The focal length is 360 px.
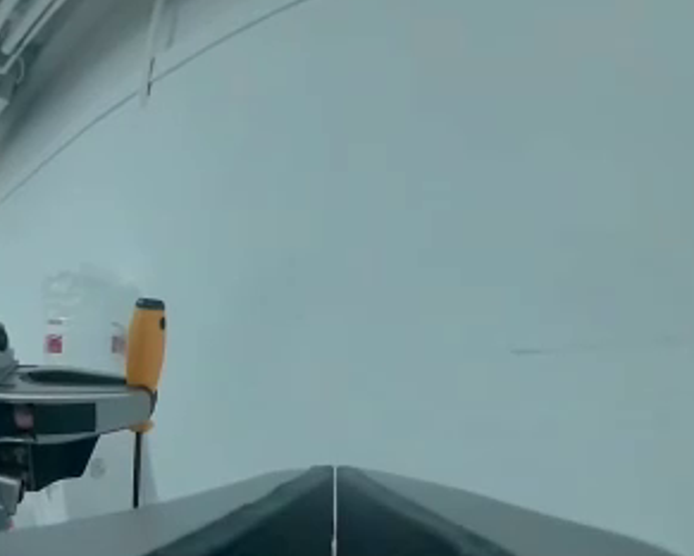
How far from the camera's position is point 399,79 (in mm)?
807

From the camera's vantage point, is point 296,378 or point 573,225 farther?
point 296,378

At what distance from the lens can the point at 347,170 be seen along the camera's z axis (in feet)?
2.73

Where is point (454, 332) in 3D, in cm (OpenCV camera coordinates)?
(21.3, 10.9, 69.2)

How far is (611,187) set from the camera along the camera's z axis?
0.60 meters

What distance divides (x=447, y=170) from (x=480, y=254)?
0.19 meters

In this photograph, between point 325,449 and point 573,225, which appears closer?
point 573,225

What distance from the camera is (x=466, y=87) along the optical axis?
2.420 feet

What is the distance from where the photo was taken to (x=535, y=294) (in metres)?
0.64

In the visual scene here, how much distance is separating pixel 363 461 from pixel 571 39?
104.8 centimetres

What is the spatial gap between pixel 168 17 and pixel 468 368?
6.134ft

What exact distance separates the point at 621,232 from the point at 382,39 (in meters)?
0.73

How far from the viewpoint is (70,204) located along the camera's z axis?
1.43 metres

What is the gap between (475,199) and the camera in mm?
704

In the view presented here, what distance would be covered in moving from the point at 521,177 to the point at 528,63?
0.28 m

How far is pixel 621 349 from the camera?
560 millimetres

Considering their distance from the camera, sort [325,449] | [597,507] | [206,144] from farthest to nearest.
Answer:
[206,144]
[325,449]
[597,507]

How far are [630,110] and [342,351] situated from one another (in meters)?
0.80

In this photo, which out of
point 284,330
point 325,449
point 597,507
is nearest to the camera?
point 597,507

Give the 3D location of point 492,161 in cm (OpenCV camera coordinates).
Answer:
(30.0, -24.3, 69.8)

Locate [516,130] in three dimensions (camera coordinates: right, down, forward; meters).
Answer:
(0.353, -0.310, 0.684)

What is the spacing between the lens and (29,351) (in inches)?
58.91

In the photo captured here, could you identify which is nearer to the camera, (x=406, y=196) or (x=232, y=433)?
(x=406, y=196)
